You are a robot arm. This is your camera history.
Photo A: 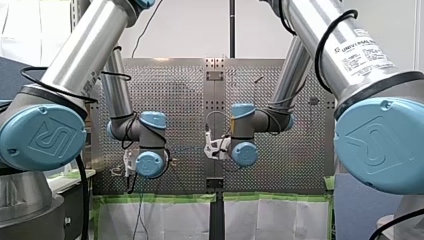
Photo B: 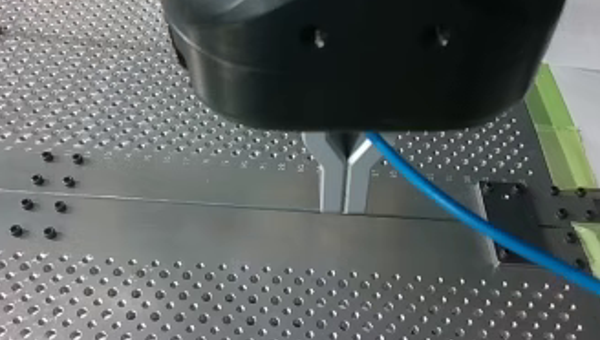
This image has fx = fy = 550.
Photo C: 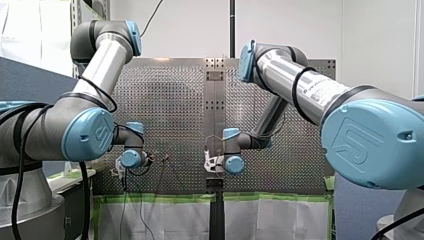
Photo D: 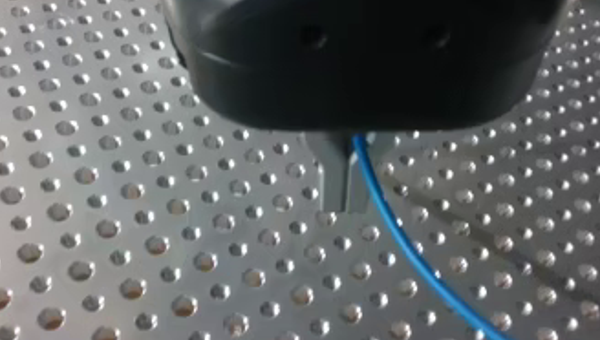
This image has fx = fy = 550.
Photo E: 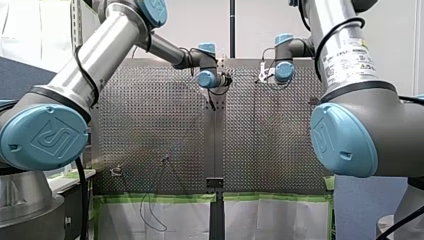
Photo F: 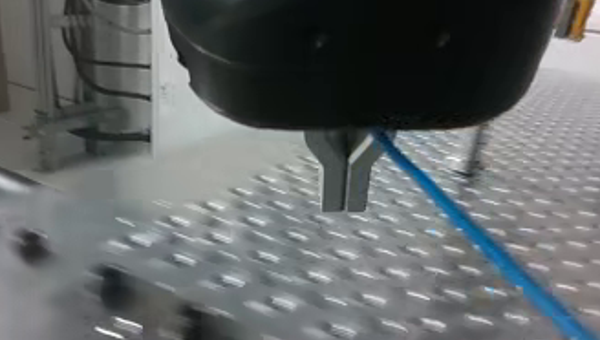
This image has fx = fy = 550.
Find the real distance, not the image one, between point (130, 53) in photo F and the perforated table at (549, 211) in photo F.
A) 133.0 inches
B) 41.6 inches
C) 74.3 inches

C

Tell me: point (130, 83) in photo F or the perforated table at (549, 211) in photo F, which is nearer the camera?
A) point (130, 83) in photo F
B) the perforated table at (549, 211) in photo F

B

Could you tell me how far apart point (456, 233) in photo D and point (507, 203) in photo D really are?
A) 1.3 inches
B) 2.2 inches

A

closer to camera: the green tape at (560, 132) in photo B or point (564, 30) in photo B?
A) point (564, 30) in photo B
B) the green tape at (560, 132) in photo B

B

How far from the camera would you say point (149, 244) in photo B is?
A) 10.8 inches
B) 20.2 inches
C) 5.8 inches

B

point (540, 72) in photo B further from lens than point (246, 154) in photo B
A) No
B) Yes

B

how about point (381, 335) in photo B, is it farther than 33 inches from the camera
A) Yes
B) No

B

